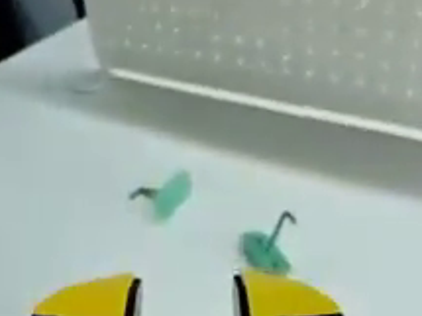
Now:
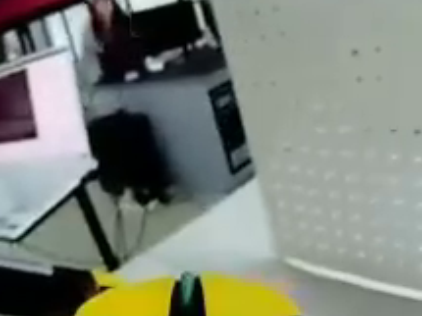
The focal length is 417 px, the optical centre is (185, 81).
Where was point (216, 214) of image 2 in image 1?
[48, 41]
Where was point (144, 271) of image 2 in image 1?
out of view
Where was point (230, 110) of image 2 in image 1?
out of view
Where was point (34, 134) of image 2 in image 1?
out of view
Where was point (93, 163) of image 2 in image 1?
out of view
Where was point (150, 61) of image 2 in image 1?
out of view
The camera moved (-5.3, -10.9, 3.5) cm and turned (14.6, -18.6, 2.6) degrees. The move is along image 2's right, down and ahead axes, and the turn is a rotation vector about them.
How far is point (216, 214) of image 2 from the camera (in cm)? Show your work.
Same point in image 1: (48, 41)
Lens distortion: too large to triangulate
Estimated depth ≈ 70.3 cm
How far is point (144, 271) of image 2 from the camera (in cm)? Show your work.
Same point in image 1: out of view, so can't triangulate
Estimated depth ≈ 58.6 cm
